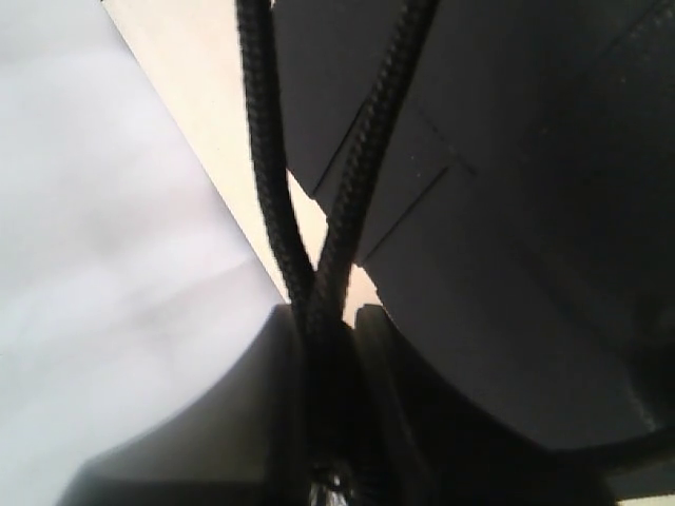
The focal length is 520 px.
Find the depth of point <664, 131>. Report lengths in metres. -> 0.111 m
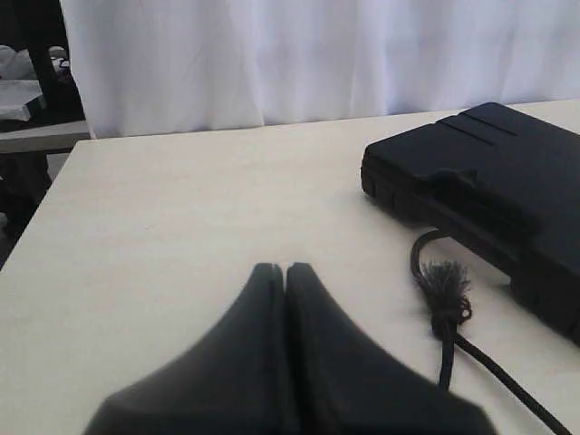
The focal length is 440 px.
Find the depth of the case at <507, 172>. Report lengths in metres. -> 0.412 m
